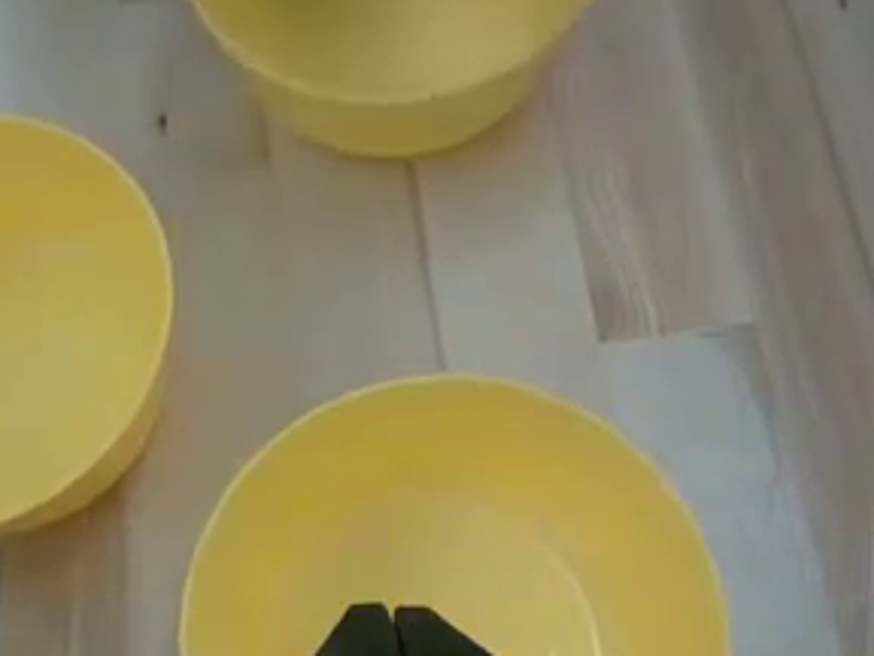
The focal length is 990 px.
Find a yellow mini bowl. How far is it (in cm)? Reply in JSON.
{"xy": [450, 496], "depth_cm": 26.5}
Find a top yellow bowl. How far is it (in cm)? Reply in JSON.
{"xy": [389, 28], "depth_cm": 31.4}
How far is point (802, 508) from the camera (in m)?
0.26
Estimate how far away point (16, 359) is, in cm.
29.5
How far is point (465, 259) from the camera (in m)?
0.29
